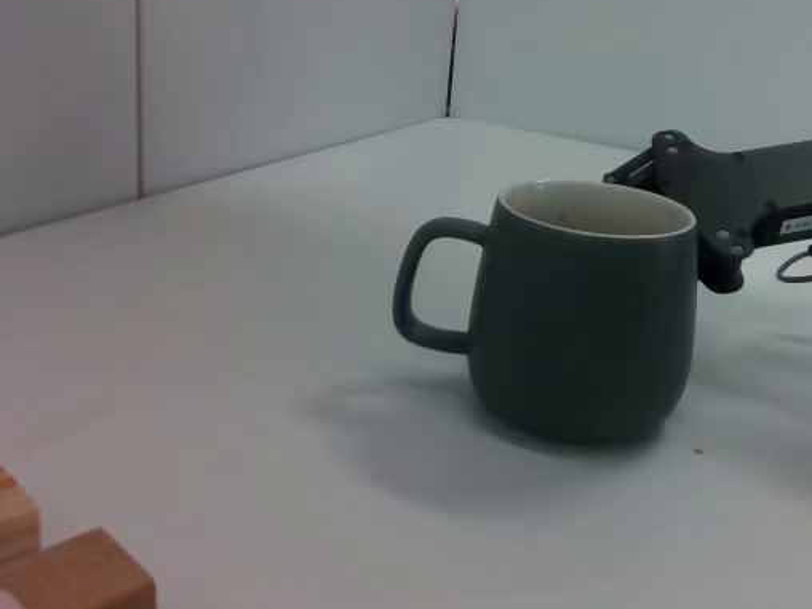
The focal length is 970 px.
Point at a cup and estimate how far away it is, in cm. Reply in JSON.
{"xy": [584, 330], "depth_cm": 36.0}
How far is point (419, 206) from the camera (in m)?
0.668
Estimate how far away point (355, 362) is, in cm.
43.4
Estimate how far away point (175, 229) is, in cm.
57.6
